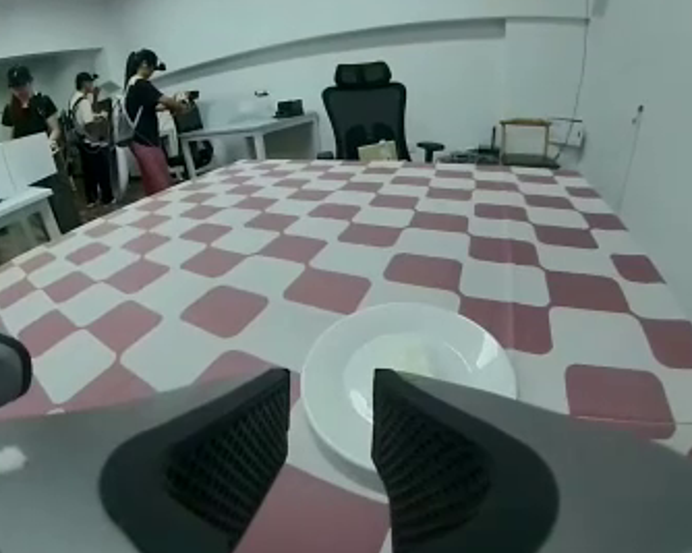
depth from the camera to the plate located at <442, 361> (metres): 0.24
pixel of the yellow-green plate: yellow-green plate not found
